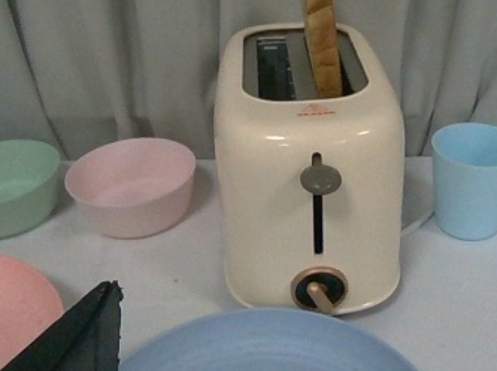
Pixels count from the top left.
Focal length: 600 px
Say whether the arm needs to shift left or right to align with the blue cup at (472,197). right
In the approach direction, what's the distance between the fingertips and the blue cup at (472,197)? around 328 mm
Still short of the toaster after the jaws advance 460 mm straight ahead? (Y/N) N
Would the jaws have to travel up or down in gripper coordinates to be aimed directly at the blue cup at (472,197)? down
